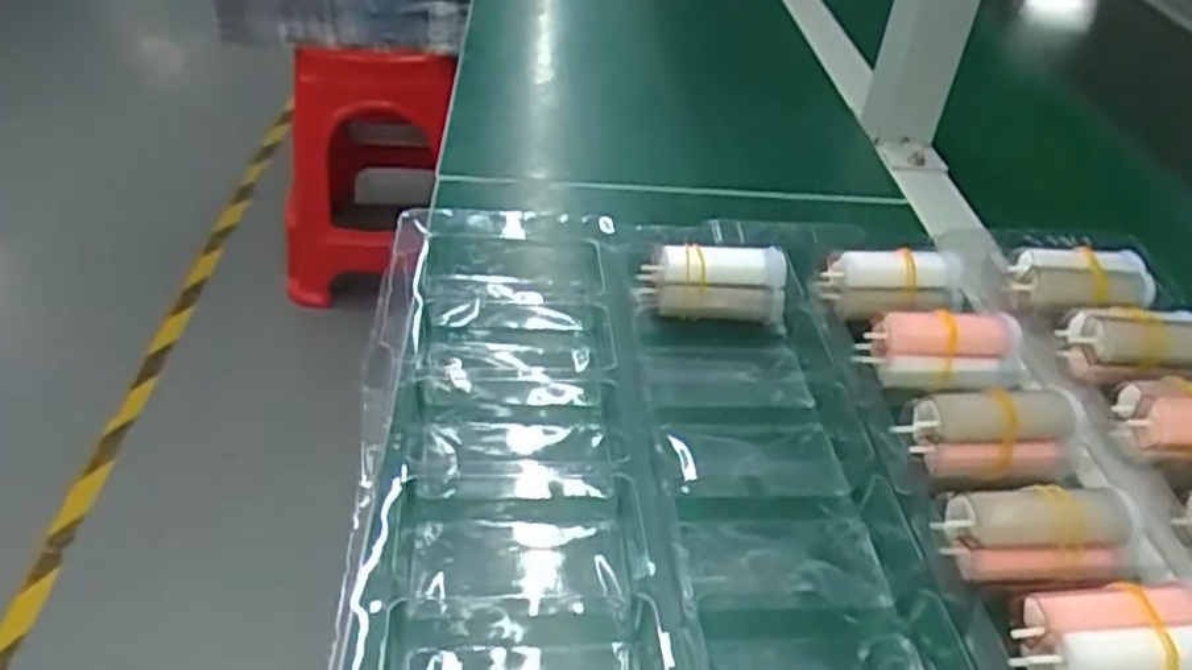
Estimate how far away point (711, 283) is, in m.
0.406
